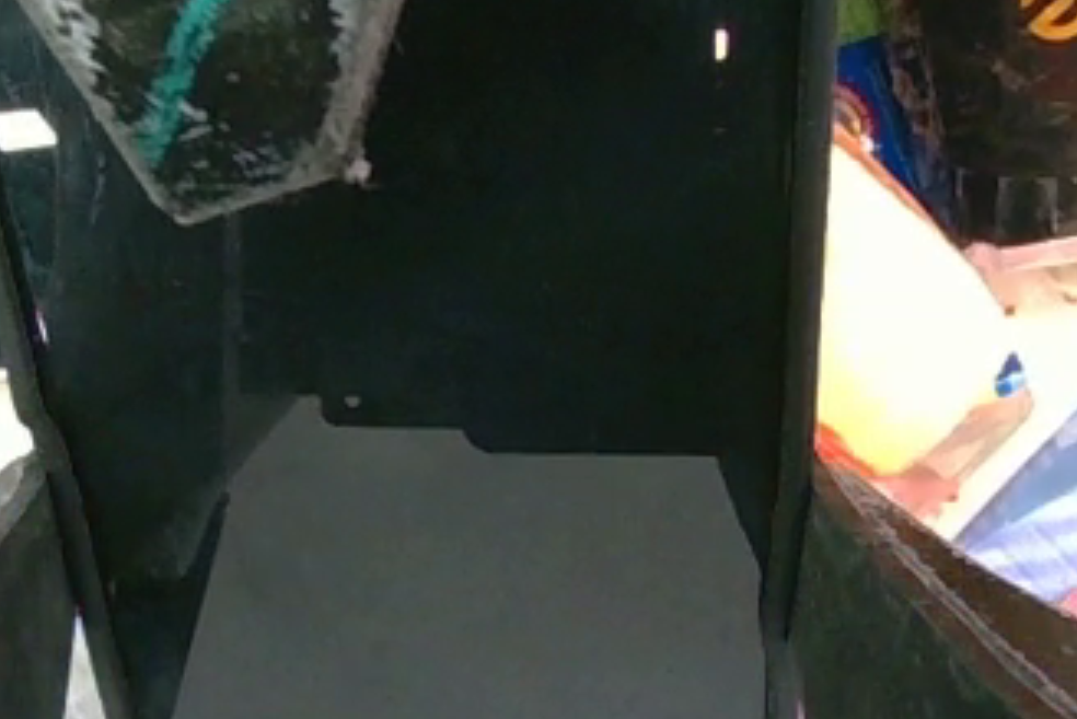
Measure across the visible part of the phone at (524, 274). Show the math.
Physical size ≈ 7.5 cm
Edges: (25, 396), (823, 202)
Size in pixels = √((823 - 25)² + (396 - 202)²) = 821 px
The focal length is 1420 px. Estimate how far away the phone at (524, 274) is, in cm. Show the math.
Distance from the camera = focal length × physical size / size in pixels = 1420 × 7.5 / 821 = 13.0 cm
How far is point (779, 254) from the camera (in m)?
0.126
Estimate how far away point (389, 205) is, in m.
0.123
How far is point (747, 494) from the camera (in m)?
0.138
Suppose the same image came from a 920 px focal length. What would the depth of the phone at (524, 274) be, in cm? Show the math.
Distance from the camera = focal length × physical size / size in pixels = 920 × 7.5 / 821 = 8.4 cm
